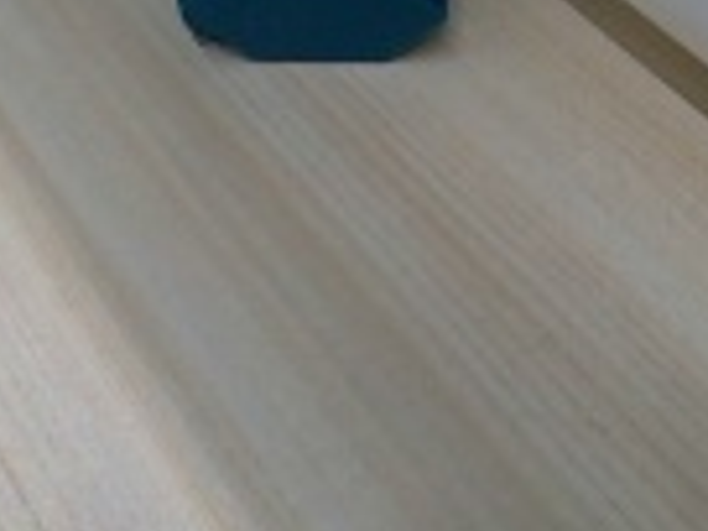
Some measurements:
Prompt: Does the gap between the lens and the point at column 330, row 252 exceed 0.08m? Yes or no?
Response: Yes

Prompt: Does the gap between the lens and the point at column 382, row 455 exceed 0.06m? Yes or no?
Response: Yes

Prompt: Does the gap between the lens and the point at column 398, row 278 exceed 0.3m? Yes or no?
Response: No

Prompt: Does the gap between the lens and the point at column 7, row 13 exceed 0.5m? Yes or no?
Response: No

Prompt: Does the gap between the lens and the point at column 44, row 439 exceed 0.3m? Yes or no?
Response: No

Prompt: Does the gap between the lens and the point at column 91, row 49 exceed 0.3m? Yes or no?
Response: No

